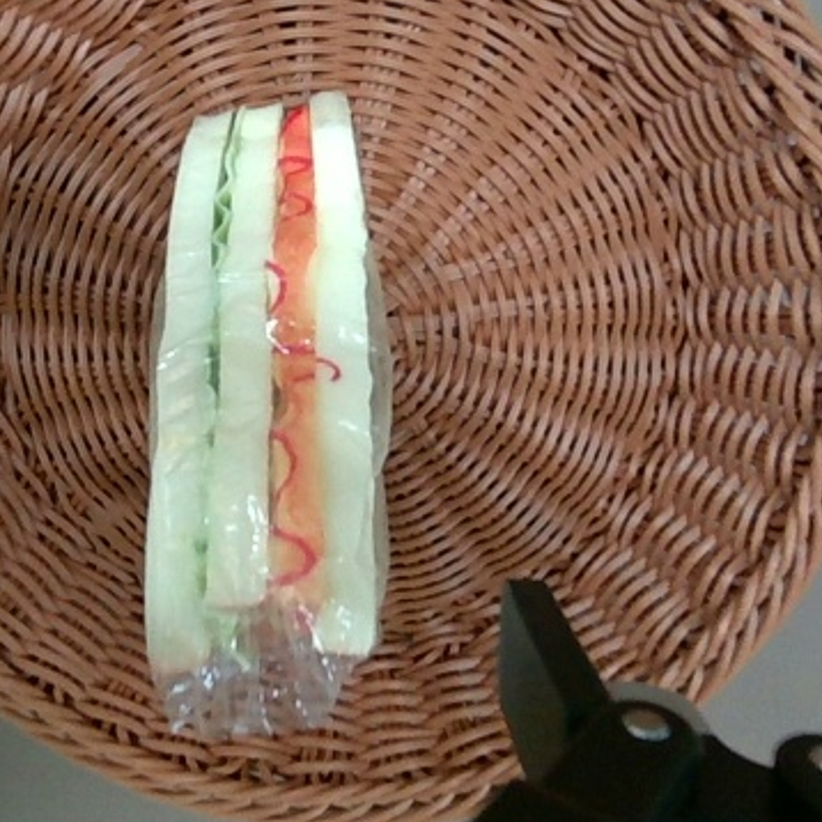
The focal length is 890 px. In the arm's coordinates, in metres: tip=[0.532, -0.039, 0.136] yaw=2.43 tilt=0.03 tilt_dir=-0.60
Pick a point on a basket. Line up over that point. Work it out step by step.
Basket: pixel (630, 214)
Spot straight below the gripper: (253, 557)
Gap right in the picture: about 0.105 m
Gap up in the picture: about 0.060 m
Picture right, in the arm's axes = (cos(yaw), sin(yaw)) = (cos(2.43), sin(2.43)) = (-0.757, 0.653)
Picture up, in the arm's axes = (-sin(yaw), cos(yaw)) = (-0.653, -0.757)
Move = gap right * picture right + gap up * picture up = 0.105 * (-0.757, 0.653) + 0.060 * (-0.653, -0.757) = (-0.119, 0.023) m
Target = tip + move = (0.532, -0.039) + (-0.119, 0.023) = (0.413, -0.016) m
Length of the move = sqrt((-0.119)^2 + 0.023^2) = 0.121 m
Lined up to begin with (within 0.02 m)? 0.121 >= 0.02, so no
